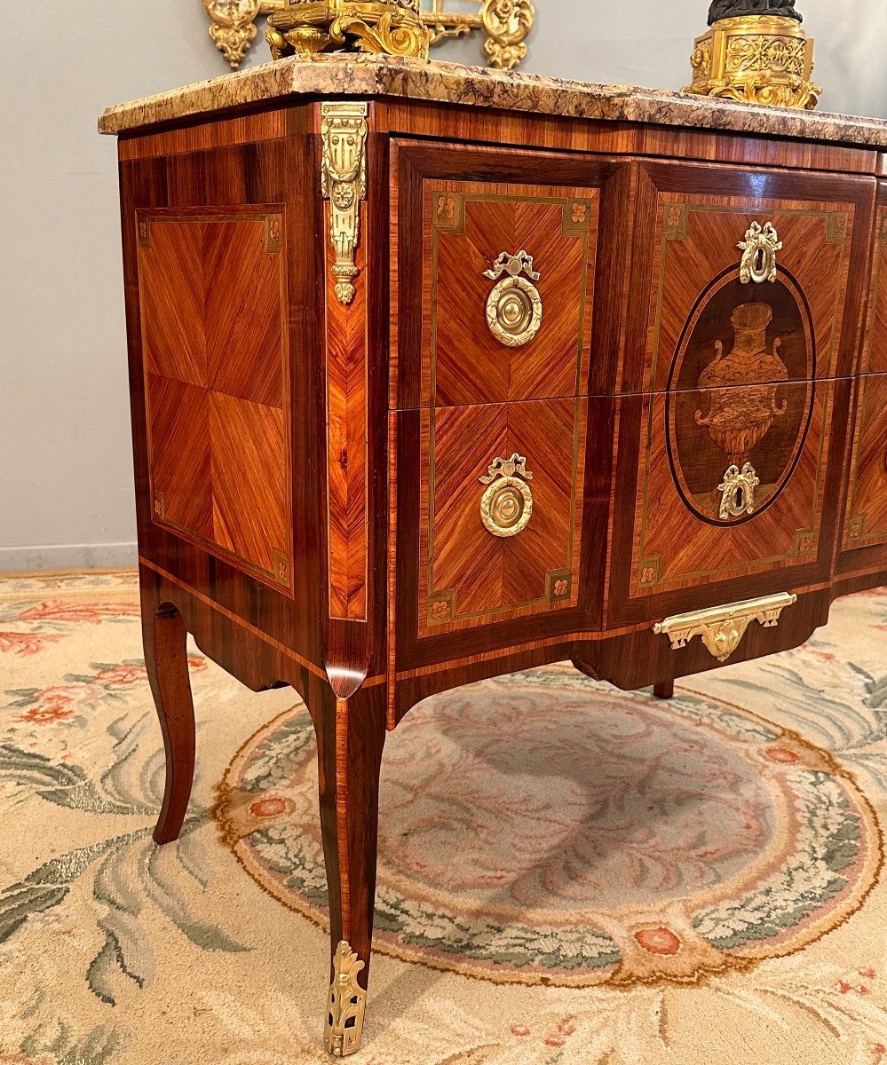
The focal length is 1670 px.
Estimate the physical length of the cabriole leg at (350,847) from the picture. (Unit: feet) Answer: around 1.1 feet
Does the cabriole leg at (350,847) surpass 0.2 feet in width? True or false? Answer: false
What's the z-distance of the drawer at (494,273) from the camera in feet? Answer: around 5.1 feet
